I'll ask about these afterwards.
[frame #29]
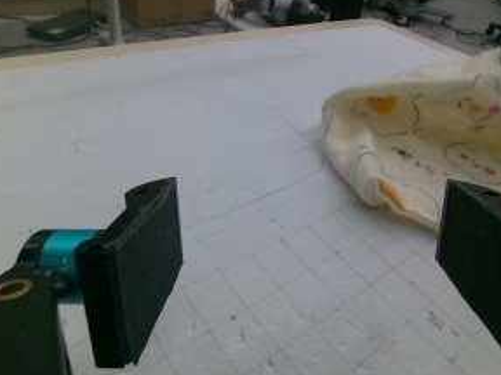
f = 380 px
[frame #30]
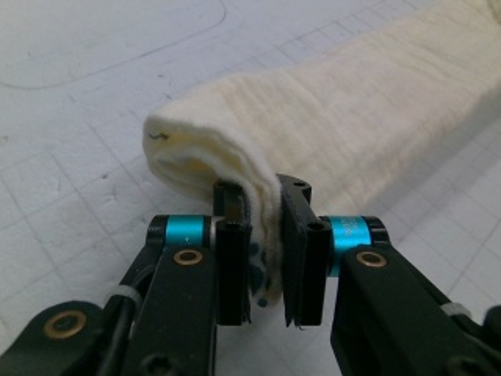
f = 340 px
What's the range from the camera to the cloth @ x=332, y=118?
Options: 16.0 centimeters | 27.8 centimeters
16.0 centimeters

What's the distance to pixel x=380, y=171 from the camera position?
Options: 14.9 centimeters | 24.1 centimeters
14.9 centimeters

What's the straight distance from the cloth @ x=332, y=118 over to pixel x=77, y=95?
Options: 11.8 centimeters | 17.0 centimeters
11.8 centimeters

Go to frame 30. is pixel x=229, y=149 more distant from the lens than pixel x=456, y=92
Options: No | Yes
No

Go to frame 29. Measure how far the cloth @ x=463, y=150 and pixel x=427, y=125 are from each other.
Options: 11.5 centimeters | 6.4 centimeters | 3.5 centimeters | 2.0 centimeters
3.5 centimeters

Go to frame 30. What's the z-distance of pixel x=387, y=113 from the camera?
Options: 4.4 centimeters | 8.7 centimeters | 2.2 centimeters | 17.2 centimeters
17.2 centimeters

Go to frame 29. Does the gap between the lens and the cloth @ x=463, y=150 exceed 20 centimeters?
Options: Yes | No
Yes

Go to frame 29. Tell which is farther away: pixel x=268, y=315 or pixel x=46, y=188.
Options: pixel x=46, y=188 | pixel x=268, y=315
pixel x=46, y=188

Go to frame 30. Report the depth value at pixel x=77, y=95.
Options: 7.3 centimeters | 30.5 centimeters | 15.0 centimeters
15.0 centimeters

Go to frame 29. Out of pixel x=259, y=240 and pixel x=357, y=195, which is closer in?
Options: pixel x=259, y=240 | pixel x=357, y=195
pixel x=259, y=240

